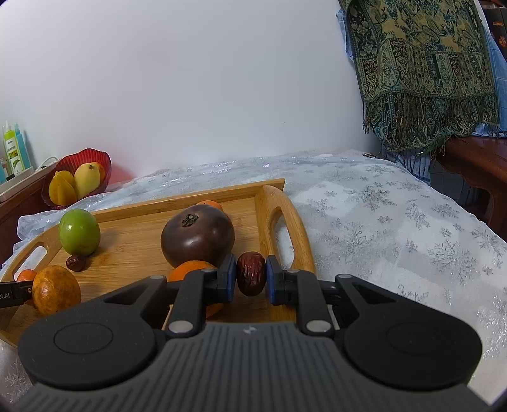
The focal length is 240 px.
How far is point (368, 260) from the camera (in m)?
0.189
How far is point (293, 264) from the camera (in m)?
0.159
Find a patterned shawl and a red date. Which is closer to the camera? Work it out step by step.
Patterned shawl: at (425, 78), depth ≈ 43.3 cm
Red date: at (250, 266), depth ≈ 12.9 cm
Compare the depths: 12.9 < 43.3
Closer to the camera: red date
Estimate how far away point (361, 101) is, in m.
0.582
